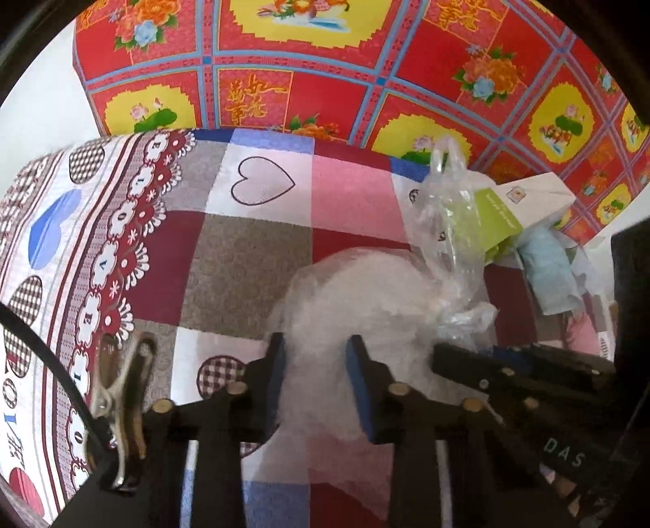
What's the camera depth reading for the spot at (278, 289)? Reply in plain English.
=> Depth: 14.3 cm.
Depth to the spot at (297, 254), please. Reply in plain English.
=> It's about 15.5 cm away.
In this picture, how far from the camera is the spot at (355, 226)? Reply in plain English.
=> Depth: 17.4 cm.
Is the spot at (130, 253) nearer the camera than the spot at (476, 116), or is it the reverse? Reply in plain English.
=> Closer: the spot at (130, 253)
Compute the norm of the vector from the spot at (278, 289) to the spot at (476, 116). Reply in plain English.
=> I'd say 24.5 cm.
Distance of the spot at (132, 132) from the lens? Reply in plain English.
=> It's roughly 18.1 cm from the lens.
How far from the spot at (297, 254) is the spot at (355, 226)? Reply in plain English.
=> 4.9 cm
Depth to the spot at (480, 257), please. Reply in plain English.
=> Maybe 15.5 cm.
